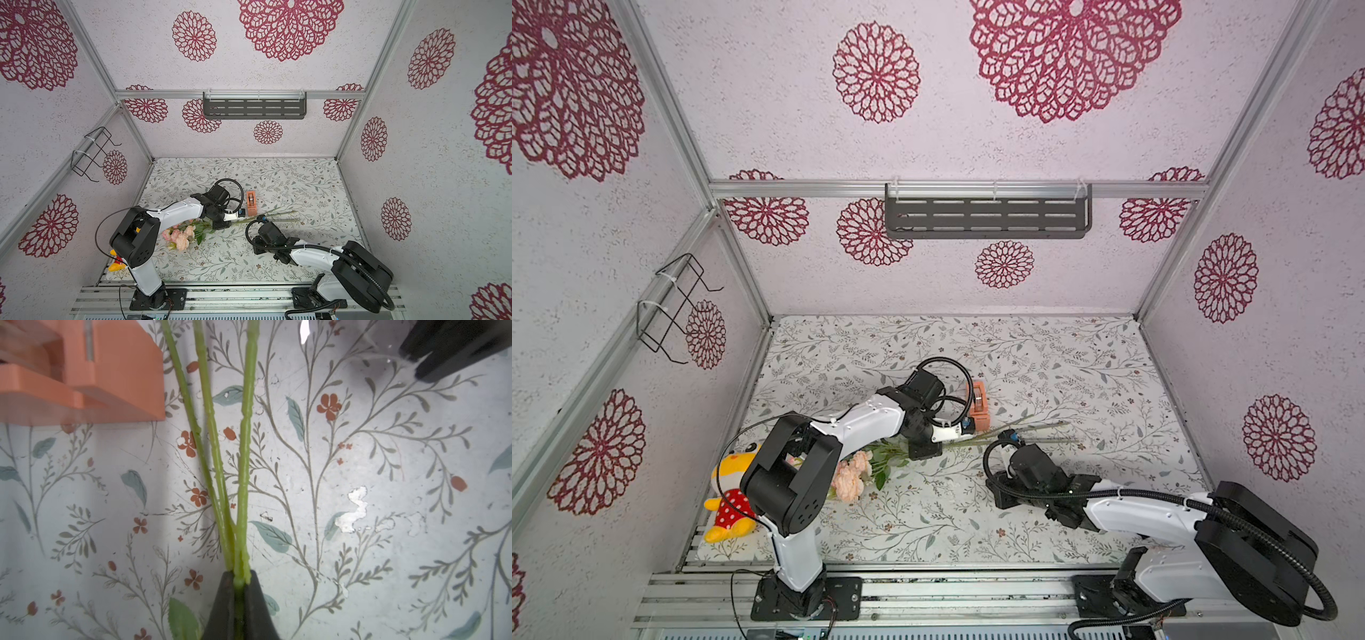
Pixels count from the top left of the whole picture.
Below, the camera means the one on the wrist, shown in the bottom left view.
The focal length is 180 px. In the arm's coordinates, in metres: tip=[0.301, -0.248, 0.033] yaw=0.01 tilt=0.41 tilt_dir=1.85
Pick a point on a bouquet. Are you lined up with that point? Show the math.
Bouquet: pixel (243, 459)
Where the gripper would land: (248, 552)
Error right in the picture ~ -0.003 m
Error up in the picture ~ 0.060 m
Picture right, in the arm's axes = (cos(yaw), sin(yaw)) = (cos(0.01), sin(0.01)) = (1.000, 0.010)
Picture up, in the arm's axes = (-sin(yaw), cos(yaw)) = (-0.010, 1.000)
Move = error right * picture right + error up * picture up = -0.003 * (1.000, 0.010) + 0.060 * (-0.010, 1.000) = (-0.004, 0.060) m
Goal = tip + move = (0.301, -0.248) + (-0.004, 0.060) = (0.297, -0.188) m
Distance to move = sqrt((-0.004)**2 + 0.060**2) = 0.060 m
Lined up (within 0.02 m)? 0.060 >= 0.02, so no
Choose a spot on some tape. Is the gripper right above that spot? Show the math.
Tape: pixel (116, 378)
Where the gripper would land: (248, 552)
Error right in the picture ~ -0.061 m
Error up in the picture ~ 0.096 m
Picture right, in the arm's axes = (cos(yaw), sin(yaw)) = (cos(0.01), sin(0.01)) = (1.000, 0.010)
Picture up, in the arm's axes = (-sin(yaw), cos(yaw)) = (-0.010, 1.000)
Move = error right * picture right + error up * picture up = -0.061 * (1.000, 0.010) + 0.096 * (-0.010, 1.000) = (-0.062, 0.095) m
Goal = tip + move = (0.301, -0.248) + (-0.062, 0.095) = (0.239, -0.153) m
Distance to move = sqrt((-0.062)**2 + 0.095**2) = 0.113 m
Lined up (within 0.02 m)? 0.113 >= 0.02, so no
